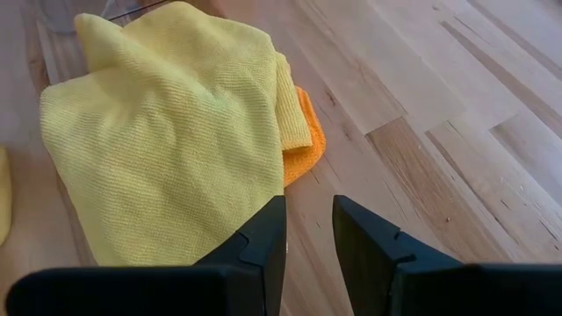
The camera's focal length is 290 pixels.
**If I wanted my jaws lined up with the yellow towel @ column 167, row 135, how far would I slide sideways? No need to be exact.**
Left: 8 cm.

**From the tips of the fingers, how far forward along the approach axis is the orange towel @ column 301, row 158? No need to be exact.**
9 cm.

**How much farther forward along the gripper's pointing direction is the yellow towel @ column 167, row 135 than the fingertips? No need to be exact.**
7 cm.

